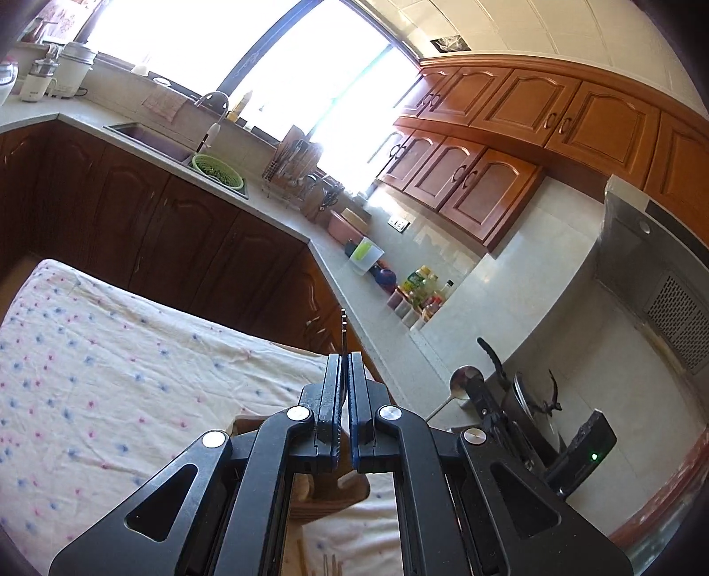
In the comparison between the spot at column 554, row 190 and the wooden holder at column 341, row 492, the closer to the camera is the wooden holder at column 341, row 492.
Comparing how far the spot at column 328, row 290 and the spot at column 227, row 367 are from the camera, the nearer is the spot at column 227, row 367.
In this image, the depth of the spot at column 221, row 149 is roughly 132.1 centimetres.
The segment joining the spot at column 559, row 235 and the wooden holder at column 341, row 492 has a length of 98.3 centimetres.
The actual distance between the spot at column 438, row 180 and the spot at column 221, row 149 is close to 119.8 centimetres.
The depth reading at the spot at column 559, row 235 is 71.0 centimetres.
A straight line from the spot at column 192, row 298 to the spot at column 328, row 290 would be 73.2 centimetres long.
